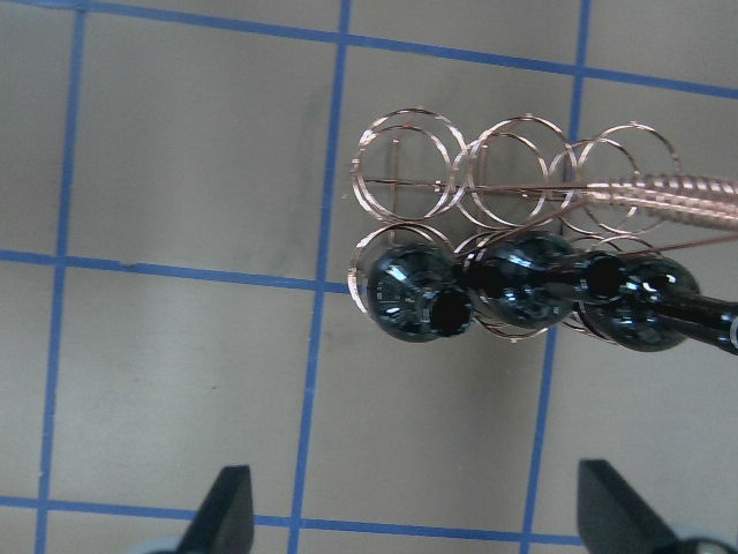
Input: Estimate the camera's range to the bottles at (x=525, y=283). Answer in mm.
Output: 356 millimeters
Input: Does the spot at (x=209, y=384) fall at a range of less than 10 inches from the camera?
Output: No
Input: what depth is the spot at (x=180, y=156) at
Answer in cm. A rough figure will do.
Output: 50 centimeters
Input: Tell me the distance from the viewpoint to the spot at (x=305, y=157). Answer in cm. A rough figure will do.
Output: 51 centimeters
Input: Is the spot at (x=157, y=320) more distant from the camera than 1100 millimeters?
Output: No
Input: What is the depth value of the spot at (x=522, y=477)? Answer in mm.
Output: 549 millimeters
